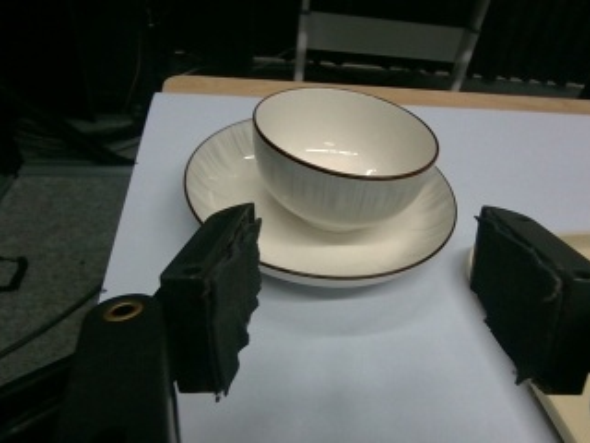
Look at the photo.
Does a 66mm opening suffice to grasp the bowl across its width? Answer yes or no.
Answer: No.
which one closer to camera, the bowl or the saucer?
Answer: saucer
